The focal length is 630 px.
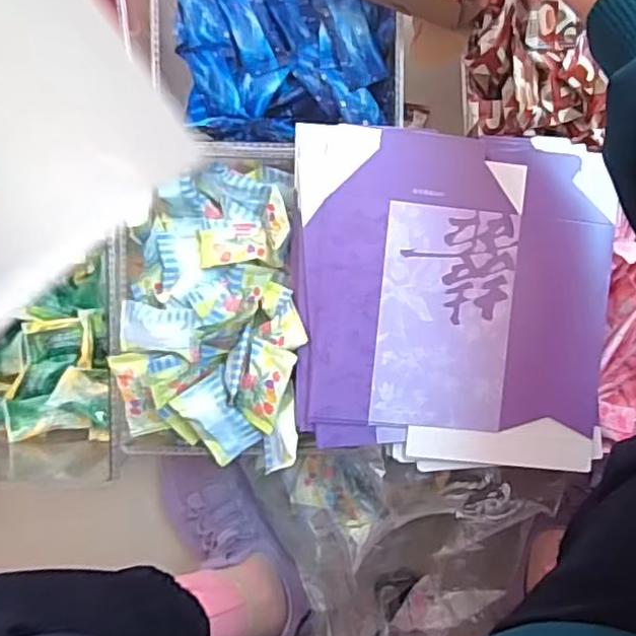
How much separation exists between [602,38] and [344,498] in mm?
441

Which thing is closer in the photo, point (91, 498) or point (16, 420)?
point (16, 420)

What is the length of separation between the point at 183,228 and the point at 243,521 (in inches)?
10.10

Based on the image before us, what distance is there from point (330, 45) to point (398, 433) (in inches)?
11.83

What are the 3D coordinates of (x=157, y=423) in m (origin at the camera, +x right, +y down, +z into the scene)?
(-0.113, 0.080, 0.526)

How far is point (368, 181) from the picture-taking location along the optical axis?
1.482 ft

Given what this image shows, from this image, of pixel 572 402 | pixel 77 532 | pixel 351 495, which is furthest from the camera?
pixel 77 532

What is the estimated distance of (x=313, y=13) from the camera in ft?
1.570

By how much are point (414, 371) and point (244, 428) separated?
0.138 metres

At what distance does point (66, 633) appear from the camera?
35.8 centimetres

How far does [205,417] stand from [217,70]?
264 millimetres

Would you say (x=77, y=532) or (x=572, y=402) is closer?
(x=572, y=402)

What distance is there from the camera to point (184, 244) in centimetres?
52.1

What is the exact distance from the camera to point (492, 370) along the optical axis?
17.88 inches

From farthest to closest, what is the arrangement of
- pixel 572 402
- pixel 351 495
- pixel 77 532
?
pixel 77 532 → pixel 351 495 → pixel 572 402

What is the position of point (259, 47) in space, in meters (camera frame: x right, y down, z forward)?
(-0.038, -0.209, 0.500)

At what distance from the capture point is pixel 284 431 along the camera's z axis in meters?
0.488

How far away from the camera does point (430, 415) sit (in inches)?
18.20

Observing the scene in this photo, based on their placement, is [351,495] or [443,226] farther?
[351,495]

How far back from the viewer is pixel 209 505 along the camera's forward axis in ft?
1.962

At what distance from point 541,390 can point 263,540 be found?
0.909ft

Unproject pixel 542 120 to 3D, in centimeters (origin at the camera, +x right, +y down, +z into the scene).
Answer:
(17.6, -15.4, 45.8)

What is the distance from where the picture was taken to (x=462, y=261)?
1.482 feet
